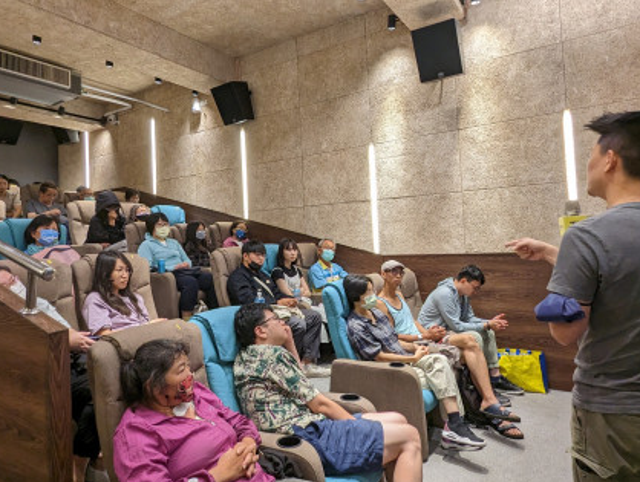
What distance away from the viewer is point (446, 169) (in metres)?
4.90

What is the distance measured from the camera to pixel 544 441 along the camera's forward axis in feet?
9.68

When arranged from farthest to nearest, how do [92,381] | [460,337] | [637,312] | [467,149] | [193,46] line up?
[193,46] > [467,149] > [460,337] > [92,381] > [637,312]

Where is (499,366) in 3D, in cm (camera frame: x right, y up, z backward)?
(153, -107, -407)

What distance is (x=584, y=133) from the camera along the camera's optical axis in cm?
419

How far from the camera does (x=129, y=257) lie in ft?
10.9

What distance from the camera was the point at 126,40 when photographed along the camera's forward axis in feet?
16.3

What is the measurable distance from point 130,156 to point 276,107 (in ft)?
10.5

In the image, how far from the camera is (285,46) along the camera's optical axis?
5.97 metres

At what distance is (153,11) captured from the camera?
5.09 m

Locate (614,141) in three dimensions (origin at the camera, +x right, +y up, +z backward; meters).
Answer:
(0.80, 0.27, -1.28)

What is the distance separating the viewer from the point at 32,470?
4.58 ft

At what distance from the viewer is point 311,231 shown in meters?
5.85

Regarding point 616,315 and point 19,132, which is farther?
point 19,132

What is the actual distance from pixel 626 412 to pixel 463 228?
3.76 m

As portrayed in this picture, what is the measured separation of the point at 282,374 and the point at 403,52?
4.24 m

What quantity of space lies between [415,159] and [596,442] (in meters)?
4.11

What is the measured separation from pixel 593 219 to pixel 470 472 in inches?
73.3

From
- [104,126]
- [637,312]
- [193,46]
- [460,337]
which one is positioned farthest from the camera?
[104,126]

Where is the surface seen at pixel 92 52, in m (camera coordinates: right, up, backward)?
(-2.98, 2.46, -5.71)

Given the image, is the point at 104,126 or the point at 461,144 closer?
the point at 461,144

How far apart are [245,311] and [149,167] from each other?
612cm

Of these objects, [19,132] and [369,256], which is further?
[19,132]
